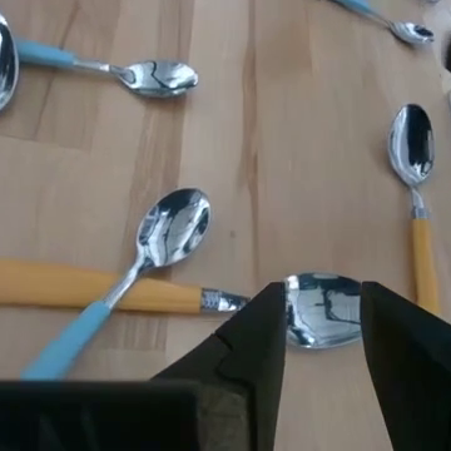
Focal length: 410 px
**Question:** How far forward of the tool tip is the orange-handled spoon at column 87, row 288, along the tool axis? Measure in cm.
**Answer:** Counting only the direction the gripper points, the orange-handled spoon at column 87, row 288 is ahead of the jaw tips by 6.1 centimetres.

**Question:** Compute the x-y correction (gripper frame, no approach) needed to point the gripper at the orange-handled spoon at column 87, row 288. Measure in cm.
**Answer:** To center the orange-handled spoon at column 87, row 288 on the tool axis, the gripper moves 9.8 centimetres to the left and 3.3 centimetres down.

